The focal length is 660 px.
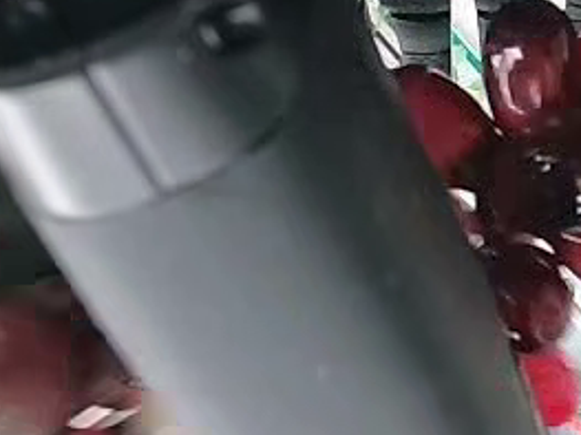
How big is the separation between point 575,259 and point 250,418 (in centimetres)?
7.4

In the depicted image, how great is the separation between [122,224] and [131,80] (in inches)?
0.52

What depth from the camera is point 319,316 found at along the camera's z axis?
0.067 metres

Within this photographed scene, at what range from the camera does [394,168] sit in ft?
0.222

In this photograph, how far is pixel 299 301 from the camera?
6.6cm

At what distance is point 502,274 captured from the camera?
12.2 cm

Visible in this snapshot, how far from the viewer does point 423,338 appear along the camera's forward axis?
73mm

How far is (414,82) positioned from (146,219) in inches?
3.02

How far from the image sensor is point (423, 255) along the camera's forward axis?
0.071 meters

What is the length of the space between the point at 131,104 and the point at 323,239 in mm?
21

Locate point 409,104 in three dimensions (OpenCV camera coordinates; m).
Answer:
(0.022, -0.021, 0.123)

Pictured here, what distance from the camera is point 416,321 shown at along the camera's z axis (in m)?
0.072

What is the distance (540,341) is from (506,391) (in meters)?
0.045

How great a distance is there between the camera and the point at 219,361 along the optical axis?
0.069 m

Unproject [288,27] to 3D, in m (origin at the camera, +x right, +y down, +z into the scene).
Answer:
(0.000, -0.016, 0.057)

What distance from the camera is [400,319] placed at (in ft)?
0.232

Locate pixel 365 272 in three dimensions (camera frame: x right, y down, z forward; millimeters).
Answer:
(8, 6, 67)
